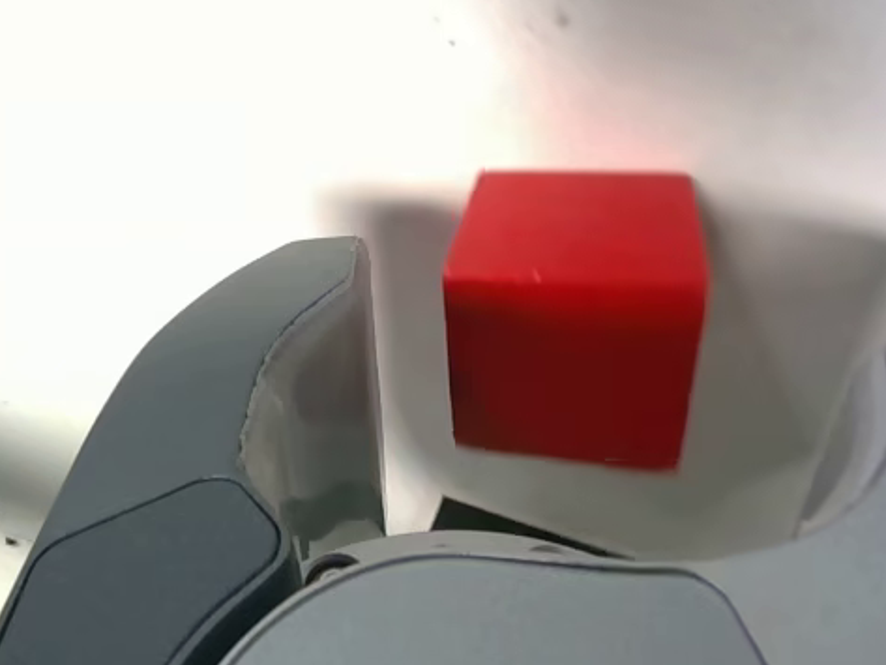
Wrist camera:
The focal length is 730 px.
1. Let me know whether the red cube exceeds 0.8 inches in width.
Yes.
